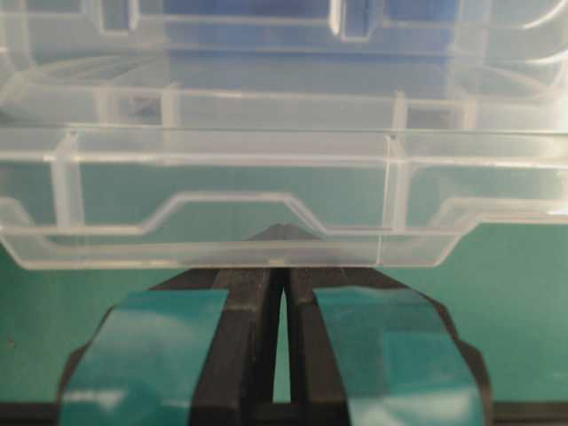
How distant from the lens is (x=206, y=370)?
7.0cm

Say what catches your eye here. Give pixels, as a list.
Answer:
- lid [267, 177]

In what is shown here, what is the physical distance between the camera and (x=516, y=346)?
1.179ft

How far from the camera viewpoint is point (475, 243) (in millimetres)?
341

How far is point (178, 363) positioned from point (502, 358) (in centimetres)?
34.2

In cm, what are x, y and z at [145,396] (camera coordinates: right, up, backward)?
(-1.5, -2.2, -6.5)

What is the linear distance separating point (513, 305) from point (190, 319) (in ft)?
1.04

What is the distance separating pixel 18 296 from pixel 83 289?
0.05m

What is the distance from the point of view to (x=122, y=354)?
2.84 inches

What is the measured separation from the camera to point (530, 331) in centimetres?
35.5

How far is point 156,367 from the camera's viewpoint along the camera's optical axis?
0.229ft

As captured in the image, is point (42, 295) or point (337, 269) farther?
point (42, 295)

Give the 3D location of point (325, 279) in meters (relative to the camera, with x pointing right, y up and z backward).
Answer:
(0.009, -0.013, -0.104)

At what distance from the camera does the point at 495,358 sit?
0.36 metres

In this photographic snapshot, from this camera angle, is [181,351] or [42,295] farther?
[42,295]

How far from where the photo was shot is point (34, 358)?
395 mm

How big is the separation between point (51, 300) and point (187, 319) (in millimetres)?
331

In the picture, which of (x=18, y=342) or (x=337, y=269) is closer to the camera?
(x=337, y=269)
